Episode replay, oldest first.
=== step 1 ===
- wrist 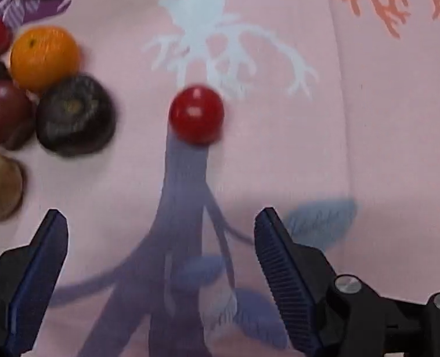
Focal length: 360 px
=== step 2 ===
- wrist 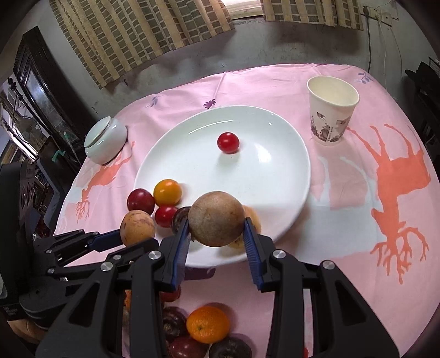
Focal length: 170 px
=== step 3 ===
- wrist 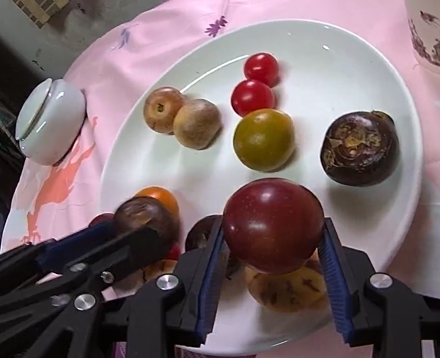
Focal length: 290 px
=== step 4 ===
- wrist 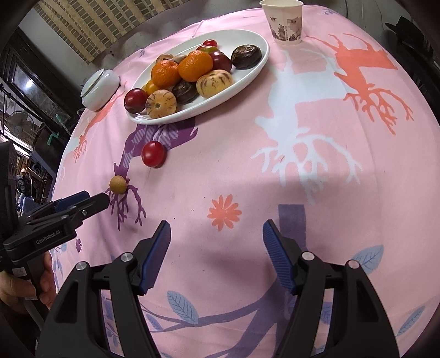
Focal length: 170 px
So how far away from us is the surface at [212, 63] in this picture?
~0.176 m

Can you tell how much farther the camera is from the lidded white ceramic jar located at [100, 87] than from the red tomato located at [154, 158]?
~0.146 m

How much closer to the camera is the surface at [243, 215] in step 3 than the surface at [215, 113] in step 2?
0.183 m

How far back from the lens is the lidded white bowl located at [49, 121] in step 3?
~0.367 m

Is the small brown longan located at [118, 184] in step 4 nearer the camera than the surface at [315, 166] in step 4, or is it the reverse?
the surface at [315, 166] in step 4

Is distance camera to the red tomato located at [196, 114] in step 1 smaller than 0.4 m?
yes

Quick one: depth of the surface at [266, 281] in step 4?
~0.122 m

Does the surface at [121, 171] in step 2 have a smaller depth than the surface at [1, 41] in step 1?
no

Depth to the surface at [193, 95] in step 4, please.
~0.208 m

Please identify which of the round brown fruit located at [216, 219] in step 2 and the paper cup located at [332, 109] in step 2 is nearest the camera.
the round brown fruit

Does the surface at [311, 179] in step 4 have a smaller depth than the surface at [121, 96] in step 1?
yes

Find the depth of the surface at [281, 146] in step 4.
~0.156 m

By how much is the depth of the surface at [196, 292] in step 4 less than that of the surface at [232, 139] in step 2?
0.101 m

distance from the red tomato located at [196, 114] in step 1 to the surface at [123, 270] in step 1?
~0.086 m

